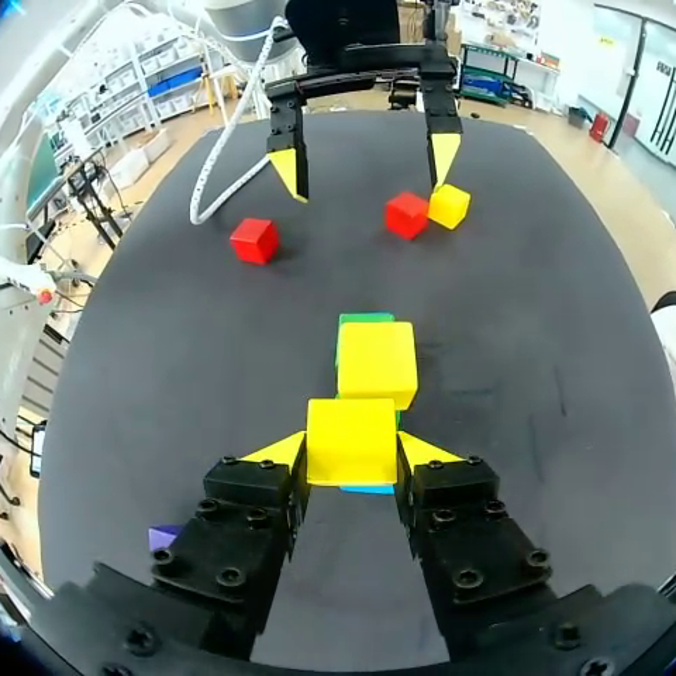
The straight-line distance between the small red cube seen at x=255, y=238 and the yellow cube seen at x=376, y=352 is 7.0 inches.
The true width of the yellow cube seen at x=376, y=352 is 1.2 inches.
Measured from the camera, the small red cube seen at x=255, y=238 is 9.3 inches away.
